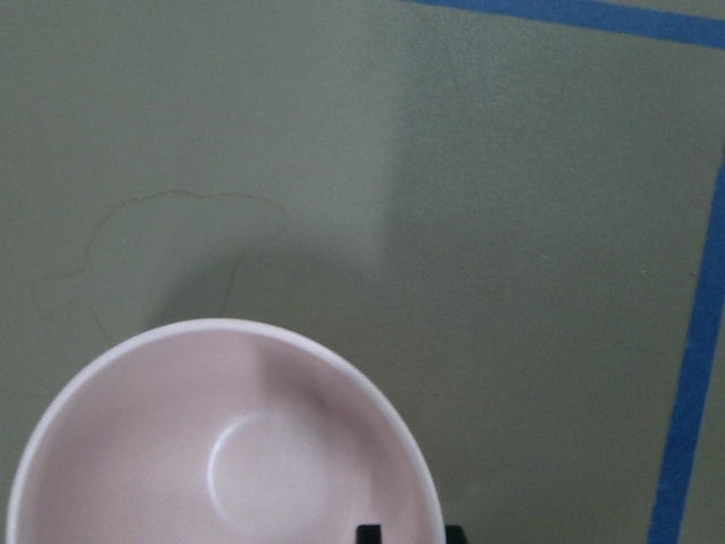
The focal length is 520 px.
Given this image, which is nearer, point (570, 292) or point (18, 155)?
point (570, 292)

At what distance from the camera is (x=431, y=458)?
0.626 ft

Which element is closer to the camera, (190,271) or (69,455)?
(69,455)

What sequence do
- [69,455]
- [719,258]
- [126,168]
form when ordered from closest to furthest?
[69,455] → [719,258] → [126,168]

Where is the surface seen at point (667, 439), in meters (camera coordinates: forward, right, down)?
(0.182, 0.106, 0.059)

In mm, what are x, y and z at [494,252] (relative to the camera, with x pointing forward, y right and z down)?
(191, 48, -7)

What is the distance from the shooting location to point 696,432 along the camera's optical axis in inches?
7.12

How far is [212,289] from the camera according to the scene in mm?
203

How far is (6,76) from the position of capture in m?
0.215

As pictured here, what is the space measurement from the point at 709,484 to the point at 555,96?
146mm

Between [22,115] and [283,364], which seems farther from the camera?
[22,115]

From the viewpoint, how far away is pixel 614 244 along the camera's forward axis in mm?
186

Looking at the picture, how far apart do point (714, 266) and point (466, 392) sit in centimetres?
9.7

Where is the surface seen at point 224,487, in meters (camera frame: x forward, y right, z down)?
(0.189, -0.050, 0.079)

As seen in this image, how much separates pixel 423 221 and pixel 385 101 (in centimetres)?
4.8

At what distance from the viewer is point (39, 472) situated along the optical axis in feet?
0.494

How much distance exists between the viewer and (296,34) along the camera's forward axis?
20.2cm

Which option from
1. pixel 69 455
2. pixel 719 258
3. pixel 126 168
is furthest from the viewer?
pixel 126 168

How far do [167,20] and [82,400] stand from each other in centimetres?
14.8

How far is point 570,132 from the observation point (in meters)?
0.189

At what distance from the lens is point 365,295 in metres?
0.196

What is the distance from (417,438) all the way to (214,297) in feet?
0.306
